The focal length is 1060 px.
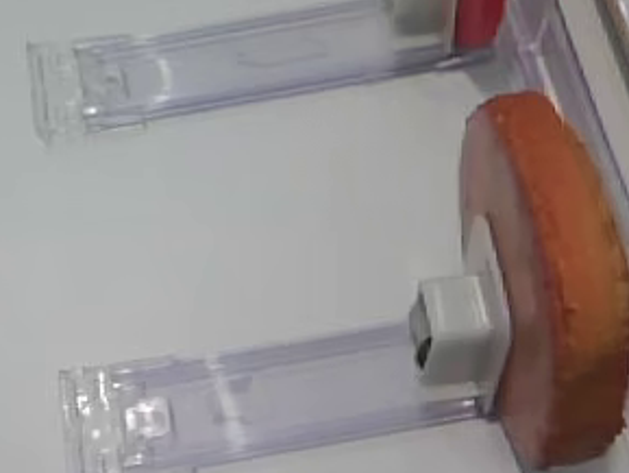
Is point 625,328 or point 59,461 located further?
point 59,461

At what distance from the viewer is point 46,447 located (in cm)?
31.7

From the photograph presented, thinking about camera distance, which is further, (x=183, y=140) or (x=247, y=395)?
(x=183, y=140)

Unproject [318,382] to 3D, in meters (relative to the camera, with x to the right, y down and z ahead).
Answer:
(0.001, 0.045, 0.324)

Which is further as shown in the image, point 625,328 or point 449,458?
point 449,458

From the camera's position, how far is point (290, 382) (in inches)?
12.78

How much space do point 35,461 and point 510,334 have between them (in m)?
0.147

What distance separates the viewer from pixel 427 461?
0.311 metres

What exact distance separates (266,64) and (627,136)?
126 mm

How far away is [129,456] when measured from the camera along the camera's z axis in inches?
12.40

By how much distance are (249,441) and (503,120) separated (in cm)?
12.4

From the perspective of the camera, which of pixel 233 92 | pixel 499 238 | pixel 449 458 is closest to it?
pixel 499 238

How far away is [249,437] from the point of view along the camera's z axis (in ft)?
1.039

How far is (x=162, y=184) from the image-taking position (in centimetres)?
36.0

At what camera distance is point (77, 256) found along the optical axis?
0.348 metres

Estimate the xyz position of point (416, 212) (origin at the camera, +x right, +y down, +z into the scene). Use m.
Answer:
(0.034, -0.008, 0.351)

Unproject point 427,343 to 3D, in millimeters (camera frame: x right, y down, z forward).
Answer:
(31, 30, 295)

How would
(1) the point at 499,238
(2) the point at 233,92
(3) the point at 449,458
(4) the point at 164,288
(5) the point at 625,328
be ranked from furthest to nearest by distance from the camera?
1. (2) the point at 233,92
2. (4) the point at 164,288
3. (3) the point at 449,458
4. (1) the point at 499,238
5. (5) the point at 625,328

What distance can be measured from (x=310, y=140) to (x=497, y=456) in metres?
0.125

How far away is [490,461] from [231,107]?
0.494 feet

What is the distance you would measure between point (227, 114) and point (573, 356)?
17.8 cm

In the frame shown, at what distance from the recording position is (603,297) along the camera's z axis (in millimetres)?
232

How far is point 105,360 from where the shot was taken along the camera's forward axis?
0.330m
